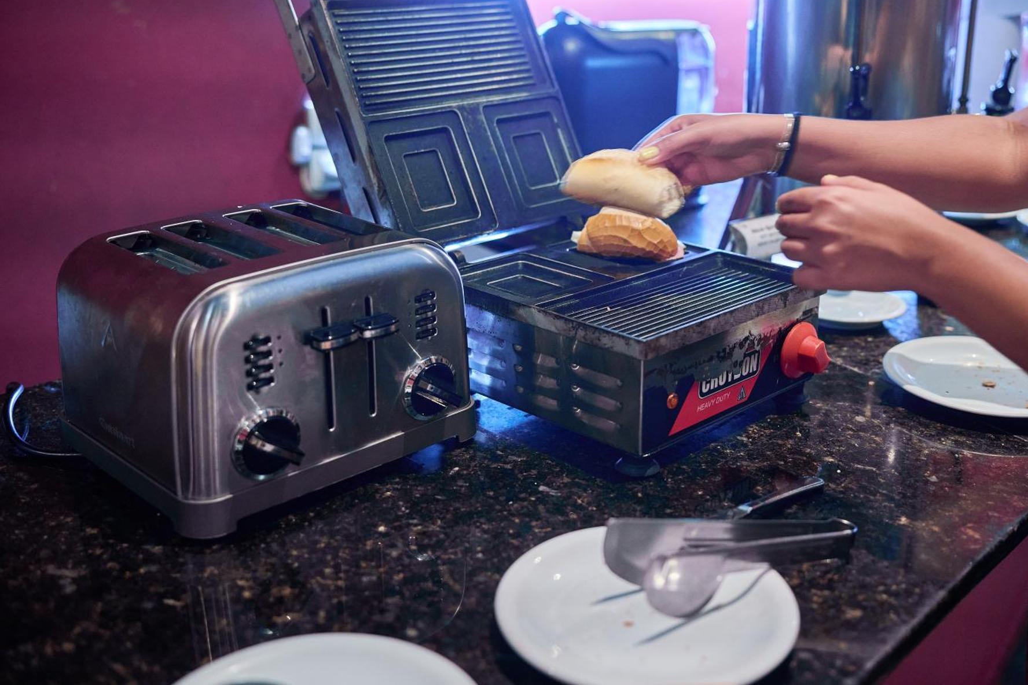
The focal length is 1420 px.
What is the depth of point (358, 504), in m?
1.138
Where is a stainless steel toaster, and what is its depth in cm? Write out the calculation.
Location: (258, 357)
Edge pixels: (63, 375), (463, 337)
Apparent size = sqrt((463 - 63)^2 + (375 - 337)^2) = 402 px
True size: about 30.8 cm
Distance from the camera = focal length * true size / apparent size = 1420 * 30.8 / 402 = 108.8 cm
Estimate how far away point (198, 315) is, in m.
1.023
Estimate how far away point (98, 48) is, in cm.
150.0
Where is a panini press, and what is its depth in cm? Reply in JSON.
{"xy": [496, 177], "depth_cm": 139.3}
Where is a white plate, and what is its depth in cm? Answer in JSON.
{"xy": [970, 378], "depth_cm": 137.3}
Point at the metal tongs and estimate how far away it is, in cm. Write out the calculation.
Location: (716, 549)
Edge pixels: (608, 566), (853, 526)
Apparent size = sqrt((853 - 608)^2 + (566 - 526)^2) = 248 px
True size: about 17.4 cm
Distance from the camera = focal length * true size / apparent size = 1420 * 17.4 / 248 = 99.6 cm
